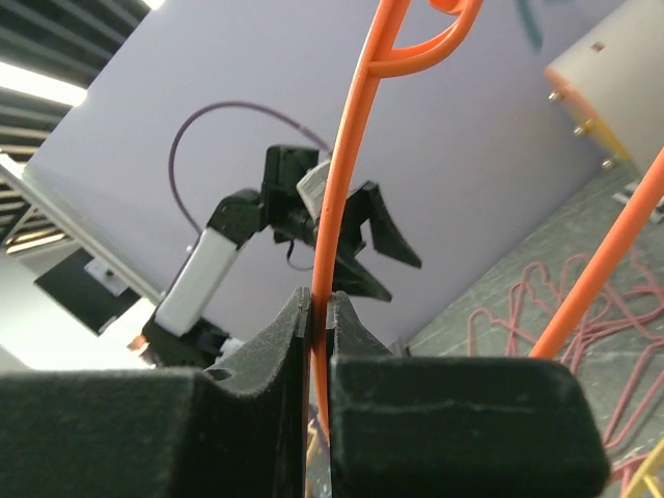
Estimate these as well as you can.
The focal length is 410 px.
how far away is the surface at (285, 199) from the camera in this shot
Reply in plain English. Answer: Relative to the camera, the surface at (285, 199) sits at a depth of 54.8 cm.
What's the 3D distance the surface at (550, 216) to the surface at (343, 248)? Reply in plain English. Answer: The actual distance between the surface at (550, 216) and the surface at (343, 248) is close to 57.1 cm.
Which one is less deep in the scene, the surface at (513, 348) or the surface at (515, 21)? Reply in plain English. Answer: The nearer to the camera, of the surface at (513, 348) and the surface at (515, 21), is the surface at (513, 348).
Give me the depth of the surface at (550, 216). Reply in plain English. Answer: The camera is separated from the surface at (550, 216) by 87.0 cm.
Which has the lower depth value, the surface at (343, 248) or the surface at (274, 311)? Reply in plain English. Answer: For the surface at (343, 248) versus the surface at (274, 311), closer to the camera is the surface at (343, 248).
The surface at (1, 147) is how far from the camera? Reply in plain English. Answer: The picture puts the surface at (1, 147) at a depth of 272.6 cm.
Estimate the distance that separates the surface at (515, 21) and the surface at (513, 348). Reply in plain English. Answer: The direct distance between the surface at (515, 21) and the surface at (513, 348) works out to 61.8 cm.
